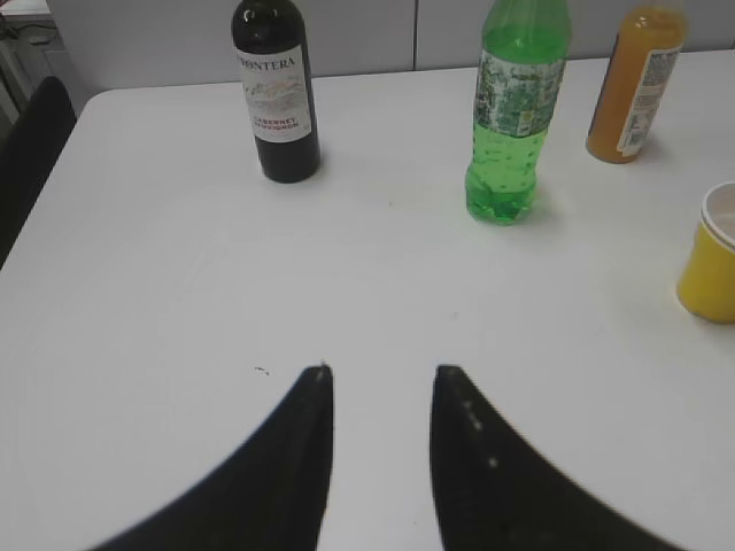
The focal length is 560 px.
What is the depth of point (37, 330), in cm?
43.3
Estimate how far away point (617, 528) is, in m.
0.07
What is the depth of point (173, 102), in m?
0.66
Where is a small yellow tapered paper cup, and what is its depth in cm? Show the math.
Pixel: (710, 258)
Edge pixels: (705, 194), (705, 319)
Size in pixels = 319 - 194 = 125 px
True size: about 9.6 cm
Distance from the camera = focal length * true size / size in pixels = 560 * 9.6 / 125 = 43.0 cm
